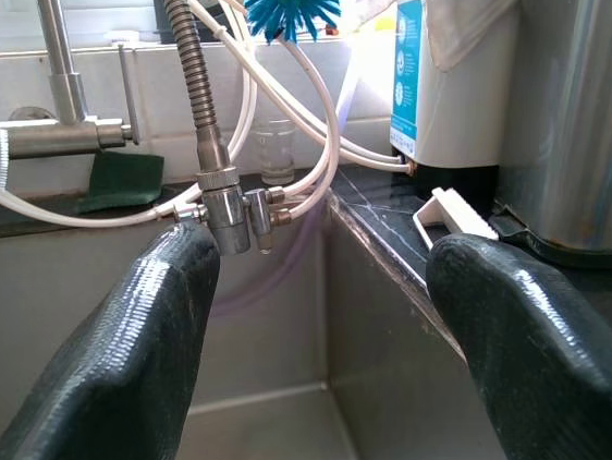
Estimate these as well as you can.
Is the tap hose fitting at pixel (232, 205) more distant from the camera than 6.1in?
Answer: Yep.
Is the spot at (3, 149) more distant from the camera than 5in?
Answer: Yep.
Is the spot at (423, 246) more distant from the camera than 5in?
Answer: Yep.
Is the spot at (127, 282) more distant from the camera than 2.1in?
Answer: Yep.
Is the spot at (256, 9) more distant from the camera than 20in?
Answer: Nope.
